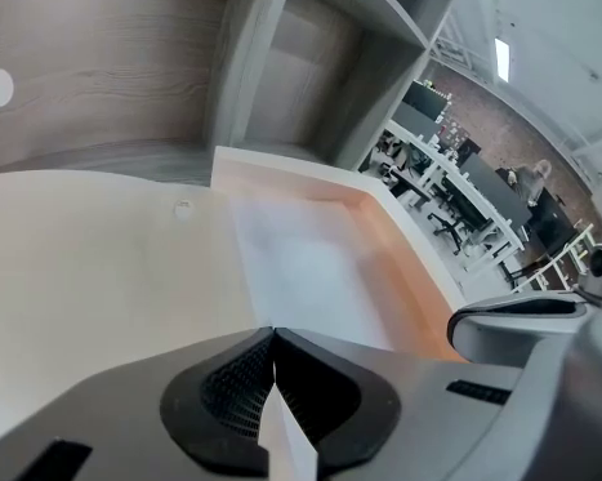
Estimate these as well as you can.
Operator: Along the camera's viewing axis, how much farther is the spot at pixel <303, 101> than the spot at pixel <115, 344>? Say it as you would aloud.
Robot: twenty-four centimetres
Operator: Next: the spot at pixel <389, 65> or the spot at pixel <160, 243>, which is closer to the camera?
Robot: the spot at pixel <160, 243>
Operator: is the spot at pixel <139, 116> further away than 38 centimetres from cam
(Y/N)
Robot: N
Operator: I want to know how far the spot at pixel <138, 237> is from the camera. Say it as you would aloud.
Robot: thirteen centimetres
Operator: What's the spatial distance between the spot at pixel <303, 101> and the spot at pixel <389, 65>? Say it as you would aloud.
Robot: seventeen centimetres
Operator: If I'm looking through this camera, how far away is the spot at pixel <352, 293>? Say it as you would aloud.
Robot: twenty-one centimetres
